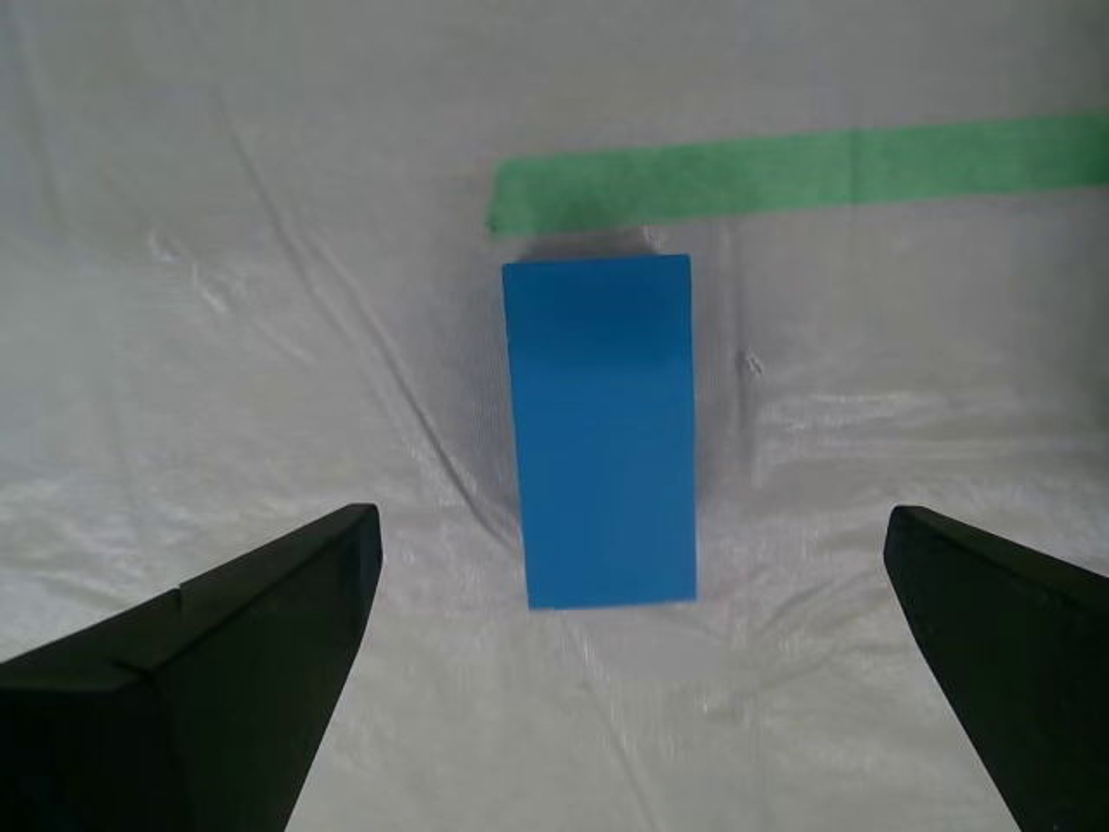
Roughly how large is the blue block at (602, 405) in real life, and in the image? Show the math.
True span ≈ 7.8 cm
Endpoints: (596, 260), (612, 603)
Span in the image = √((612 − 596)² + (603 − 260)²) = 343 px
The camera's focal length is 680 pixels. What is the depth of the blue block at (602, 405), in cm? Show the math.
Depth = focal length × true span / span in the image = 680 × 7.8 / 343 = 15.5 cm
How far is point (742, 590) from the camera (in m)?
0.200
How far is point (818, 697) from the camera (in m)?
0.210
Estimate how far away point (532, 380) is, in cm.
14.7
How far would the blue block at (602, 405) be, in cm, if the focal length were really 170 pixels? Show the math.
Depth = focal length × true span / span in the image = 170 × 7.8 / 343 = 3.9 cm
